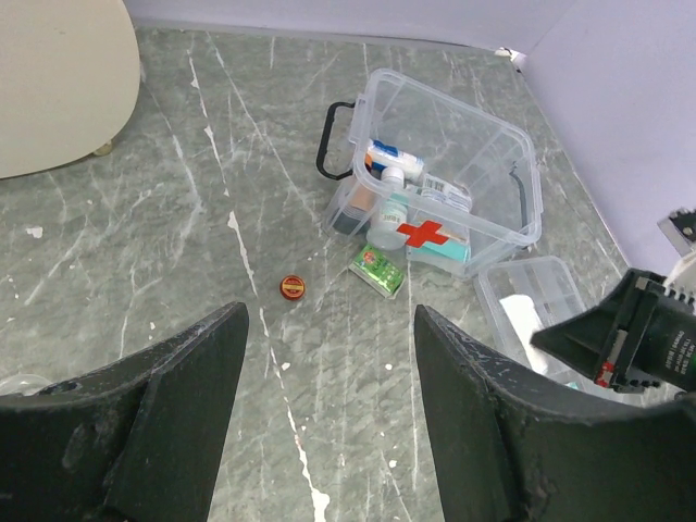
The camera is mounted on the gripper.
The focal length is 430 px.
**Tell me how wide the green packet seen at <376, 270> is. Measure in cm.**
Around 4cm across.

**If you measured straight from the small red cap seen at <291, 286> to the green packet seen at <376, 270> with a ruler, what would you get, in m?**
Straight line: 0.10m.

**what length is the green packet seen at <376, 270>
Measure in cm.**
It's 6cm long.

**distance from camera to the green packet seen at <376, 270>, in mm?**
Somewhere near 476mm.

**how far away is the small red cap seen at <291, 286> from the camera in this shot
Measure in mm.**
The small red cap seen at <291, 286> sits about 447mm away.

